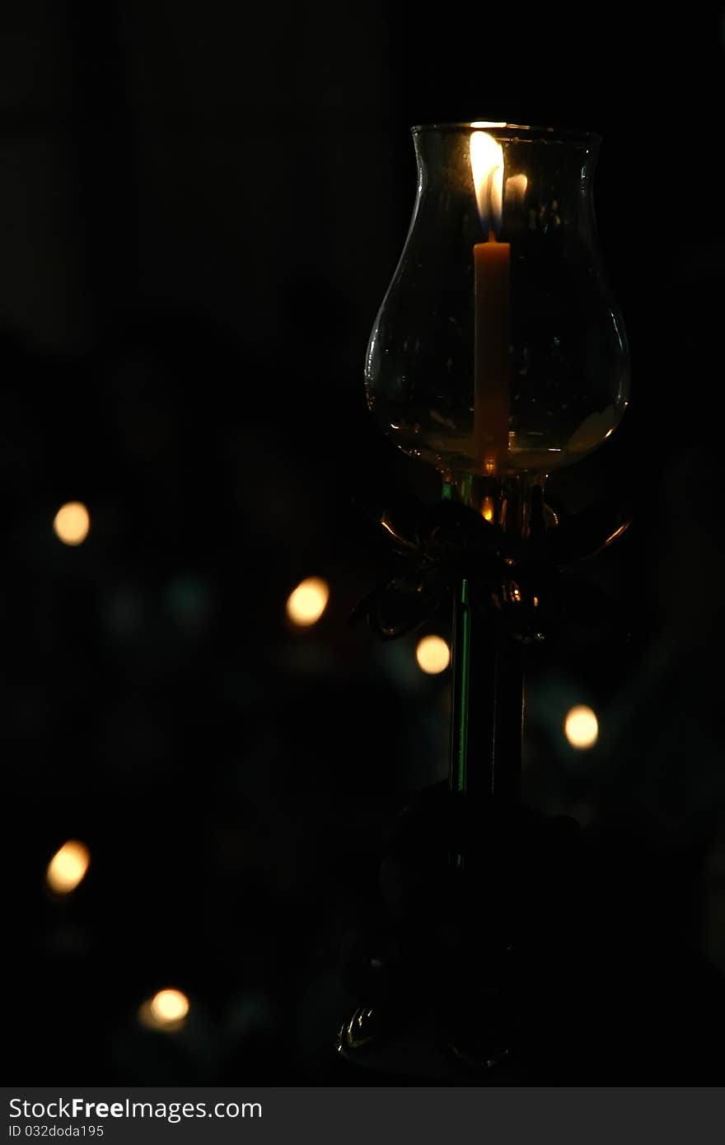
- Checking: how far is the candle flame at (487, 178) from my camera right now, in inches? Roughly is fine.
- 32 in
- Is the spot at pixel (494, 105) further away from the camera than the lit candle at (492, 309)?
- Yes
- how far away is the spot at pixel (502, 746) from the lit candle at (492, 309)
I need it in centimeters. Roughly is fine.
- 20 cm
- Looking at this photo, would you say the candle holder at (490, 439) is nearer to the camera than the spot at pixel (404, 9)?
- Yes
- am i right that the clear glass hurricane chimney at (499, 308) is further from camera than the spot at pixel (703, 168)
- No
